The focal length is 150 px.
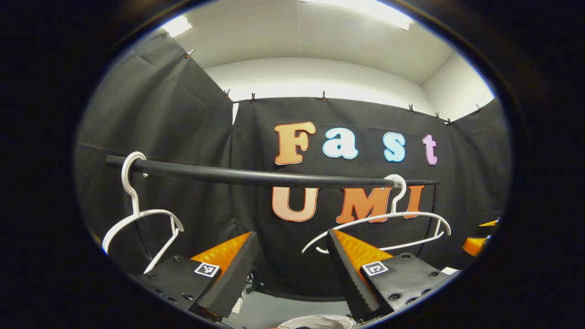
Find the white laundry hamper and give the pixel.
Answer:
[320,322]

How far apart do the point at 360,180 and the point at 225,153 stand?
93.8 cm

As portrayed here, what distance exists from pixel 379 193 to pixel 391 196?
0.124 metres

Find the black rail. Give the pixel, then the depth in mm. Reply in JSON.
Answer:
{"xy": [256, 176], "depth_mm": 150}

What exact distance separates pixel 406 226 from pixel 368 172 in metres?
0.528

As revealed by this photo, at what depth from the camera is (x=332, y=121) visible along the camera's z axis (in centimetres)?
97.4

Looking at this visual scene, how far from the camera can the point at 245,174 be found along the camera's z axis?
146mm

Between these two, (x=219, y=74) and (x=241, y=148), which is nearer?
(x=241, y=148)

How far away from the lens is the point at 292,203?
34.24 inches

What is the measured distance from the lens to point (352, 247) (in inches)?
3.78

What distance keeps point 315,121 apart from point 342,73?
0.978 meters

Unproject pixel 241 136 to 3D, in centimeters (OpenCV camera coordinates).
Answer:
(-38.7, -25.0, 103.3)

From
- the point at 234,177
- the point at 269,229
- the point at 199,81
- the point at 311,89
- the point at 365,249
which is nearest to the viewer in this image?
the point at 365,249

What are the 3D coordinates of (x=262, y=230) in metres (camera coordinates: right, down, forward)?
(-0.204, 0.500, 0.895)

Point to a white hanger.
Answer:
[135,215]

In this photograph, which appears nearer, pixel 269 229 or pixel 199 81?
pixel 199 81

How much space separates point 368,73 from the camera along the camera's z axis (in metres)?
1.255

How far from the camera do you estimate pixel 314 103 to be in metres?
1.046

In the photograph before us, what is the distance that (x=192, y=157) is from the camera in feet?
2.039

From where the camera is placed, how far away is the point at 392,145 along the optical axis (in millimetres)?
879
